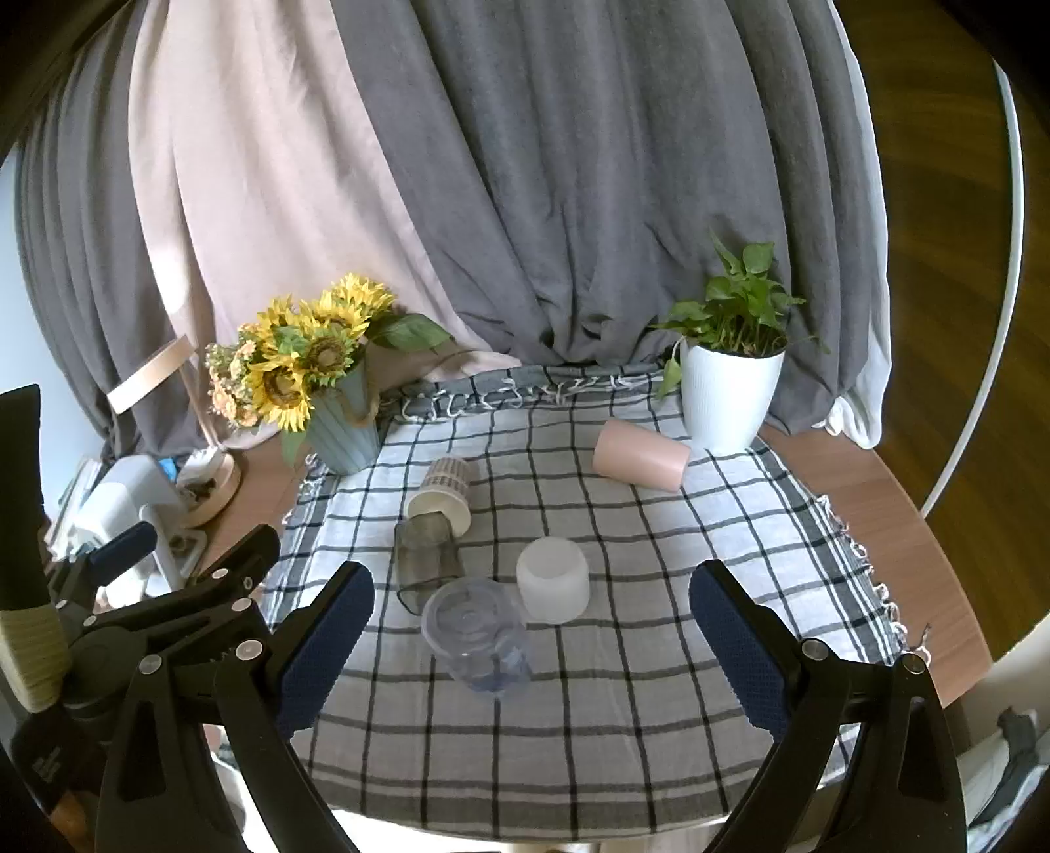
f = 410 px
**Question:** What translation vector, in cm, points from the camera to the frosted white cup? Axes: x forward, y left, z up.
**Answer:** 32.5, -1.9, -10.7

